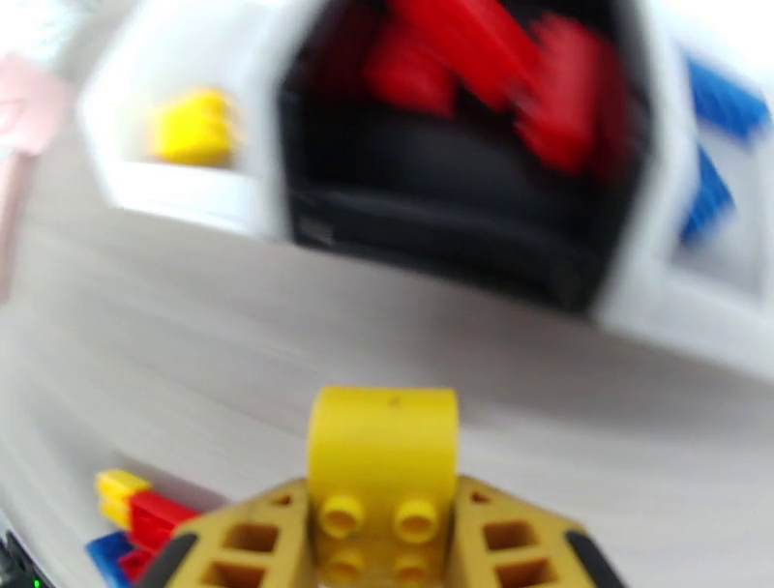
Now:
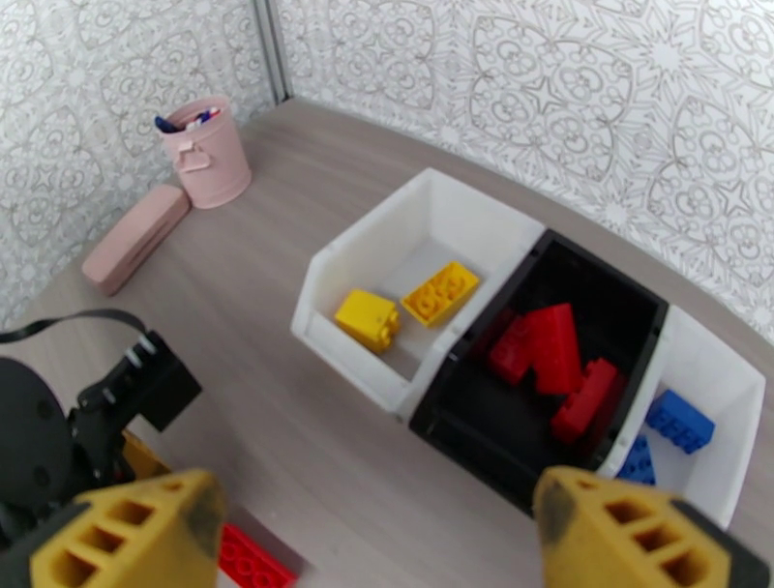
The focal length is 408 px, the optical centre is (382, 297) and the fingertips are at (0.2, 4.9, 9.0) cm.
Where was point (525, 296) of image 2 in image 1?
out of view
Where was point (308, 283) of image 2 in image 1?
[98, 136]
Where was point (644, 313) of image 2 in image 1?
out of view
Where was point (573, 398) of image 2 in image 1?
[542, 90]
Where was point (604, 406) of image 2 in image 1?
[601, 85]
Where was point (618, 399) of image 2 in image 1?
[619, 62]
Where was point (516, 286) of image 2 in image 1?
out of view
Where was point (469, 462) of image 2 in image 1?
[413, 258]
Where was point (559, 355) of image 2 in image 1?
[482, 29]
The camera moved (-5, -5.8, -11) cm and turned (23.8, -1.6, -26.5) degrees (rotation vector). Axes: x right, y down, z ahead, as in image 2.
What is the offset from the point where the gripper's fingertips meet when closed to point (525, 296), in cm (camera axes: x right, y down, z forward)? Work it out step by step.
Same point in image 1: out of view, so can't triangulate
Depth by eye: about 30.4 cm
Right of the camera: about 11.2 cm
Down from the camera: about -0.1 cm
Offset = (right, down, depth) - fingertips = (11.2, -0.1, 30.4) - (0.2, 4.9, 9.0) = (11.0, -5.0, 21.4) cm
Between the fingers? no
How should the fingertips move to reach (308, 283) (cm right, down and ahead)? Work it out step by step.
Same point in image 1: (98, 136)
Lens distortion: too large to triangulate
Depth by eye: about 30.2 cm
Right of the camera = (x - centre x) * depth / focal length = (308 - 382) * 30.2 / 408 = -5.5 cm
Down from the camera = (y - centre y) * depth / focal length = (283 - 297) * 30.2 / 408 = -1.0 cm
Offset = (right, down, depth) - fingertips = (-5.5, -1.0, 30.2) - (0.2, 4.9, 9.0) = (-5.7, -5.9, 21.2) cm
Between the fingers? no
